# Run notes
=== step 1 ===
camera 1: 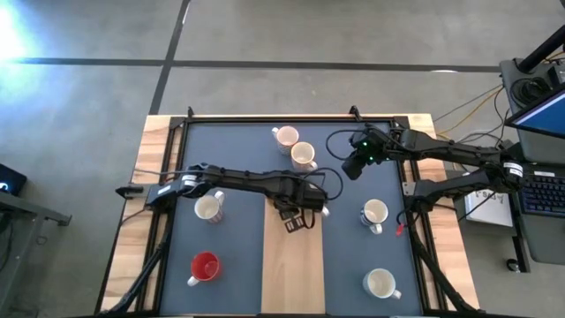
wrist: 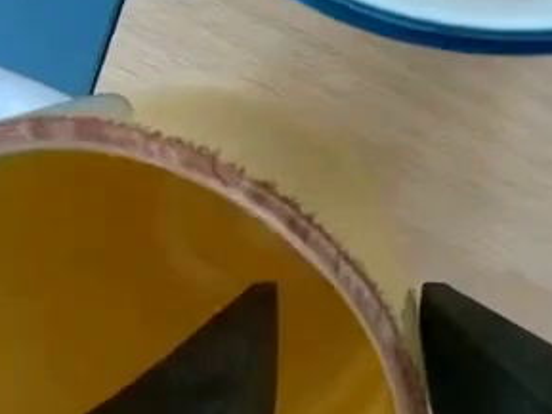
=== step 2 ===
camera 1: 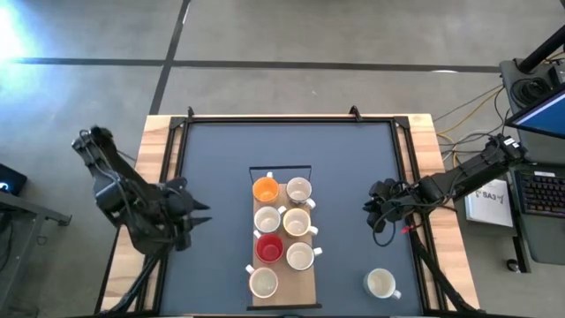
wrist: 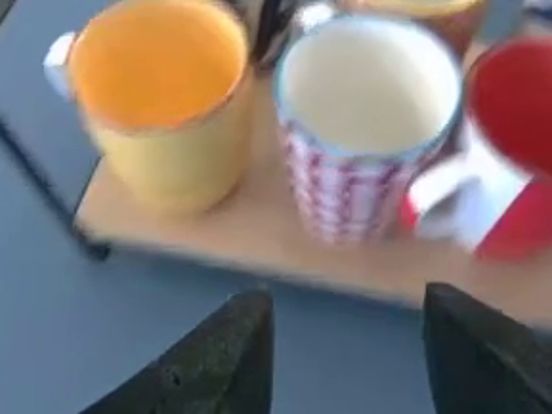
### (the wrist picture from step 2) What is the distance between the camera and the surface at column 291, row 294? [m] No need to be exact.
Around 0.39m

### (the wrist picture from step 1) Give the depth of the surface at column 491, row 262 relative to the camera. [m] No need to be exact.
Around 0.17m

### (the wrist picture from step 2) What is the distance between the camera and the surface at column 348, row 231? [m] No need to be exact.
Around 0.33m

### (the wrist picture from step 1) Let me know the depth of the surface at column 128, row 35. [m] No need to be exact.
Around 0.17m

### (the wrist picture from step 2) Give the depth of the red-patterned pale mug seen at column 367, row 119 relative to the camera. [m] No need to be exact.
Around 0.28m

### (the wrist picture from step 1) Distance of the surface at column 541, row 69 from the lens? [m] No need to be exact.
Around 0.16m

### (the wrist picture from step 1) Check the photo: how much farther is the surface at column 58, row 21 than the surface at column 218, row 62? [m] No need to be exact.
Around 0.05m

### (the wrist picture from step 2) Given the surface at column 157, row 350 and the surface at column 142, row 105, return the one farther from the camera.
The surface at column 157, row 350

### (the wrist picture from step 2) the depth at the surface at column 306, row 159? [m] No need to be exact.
Around 0.28m

